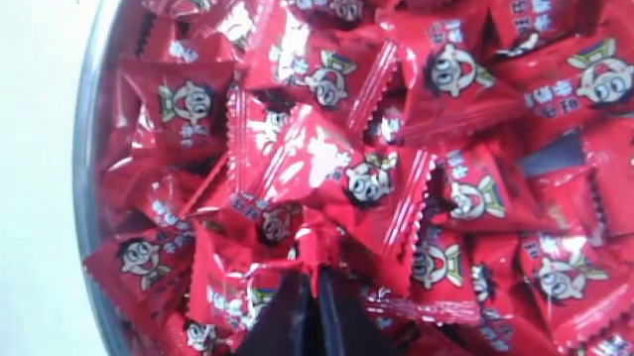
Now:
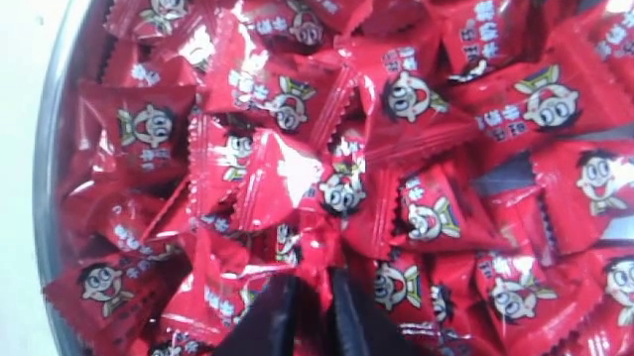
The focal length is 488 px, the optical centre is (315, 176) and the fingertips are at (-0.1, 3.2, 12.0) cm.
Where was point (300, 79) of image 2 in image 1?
[341, 54]
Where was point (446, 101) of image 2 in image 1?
[493, 75]
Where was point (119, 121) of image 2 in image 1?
[159, 97]
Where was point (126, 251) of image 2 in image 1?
[163, 226]
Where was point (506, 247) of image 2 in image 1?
[552, 228]
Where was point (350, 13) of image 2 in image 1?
out of view
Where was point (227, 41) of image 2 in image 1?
[268, 16]
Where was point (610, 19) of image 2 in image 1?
out of view
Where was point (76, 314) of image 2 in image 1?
[115, 287]
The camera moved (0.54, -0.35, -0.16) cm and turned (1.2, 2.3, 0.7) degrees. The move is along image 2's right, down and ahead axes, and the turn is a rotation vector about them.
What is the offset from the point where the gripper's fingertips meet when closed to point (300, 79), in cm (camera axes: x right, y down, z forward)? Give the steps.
Match in image 1: (341, 54)
Lens distortion: small
With the camera's turn undone = (341, 54) rotated by (-1.2, -2.3, -0.7) degrees = (320, 65)
Shift in x = 320 - 300 = 20 px
Pixels from centre = 320 - 315 = 5 px
Depth = (focal length * move right - pixels from centre * move ahead) / shift = (488 * 0.54 - 5 * (-0.16)) / 20 = (263.52 - (-0.8)) / 20 = 264.32 / 20 = 13.2 cm
Right of the camera = (x - centre x) * depth / focal length = (300 - 315) * 13.2 / 488 = -0.4 cm
Down from the camera = (y - centre y) * depth / focal length = (79 - 176) * 13.2 / 488 = -2.6 cm
From the fingertips = (right, down, depth) - fingertips = (-0.4, -2.6, 13.2) - (-0.1, 3.2, 12.0) = (-0.3, -5.8, 1.2) cm
Between the fingers? no
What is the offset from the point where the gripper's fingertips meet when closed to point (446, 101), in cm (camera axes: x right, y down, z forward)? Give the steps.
Match in image 1: (493, 75)
Lens distortion: small
With the camera's turn undone = (493, 75) rotated by (-1.2, -2.3, -0.7) degrees = (469, 85)
Shift in x = 469 - 446 = 23 px
Pixels from centre = 469 - 315 = 154 px
Depth = (focal length * move right - pixels from centre * move ahead) / shift = (488 * 0.54 - 154 * (-0.16)) / 23 = (263.52 - (-24.64)) / 23 = 288.16 / 23 = 12.5 cm
Right of the camera = (x - centre x) * depth / focal length = (446 - 315) * 12.5 / 488 = 3.4 cm
Down from the camera = (y - centre y) * depth / focal length = (101 - 176) * 12.5 / 488 = -1.9 cm
From the fingertips = (right, down, depth) - fingertips = (3.4, -1.9, 12.5) - (-0.1, 3.2, 12.0) = (3.5, -5.1, 0.5) cm
Between the fingers? no
